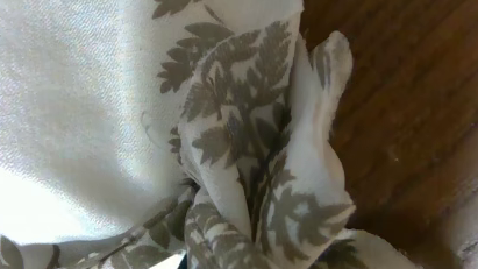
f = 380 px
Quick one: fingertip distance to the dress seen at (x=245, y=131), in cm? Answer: roughly 3.0 cm
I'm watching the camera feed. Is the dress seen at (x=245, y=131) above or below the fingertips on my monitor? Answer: above
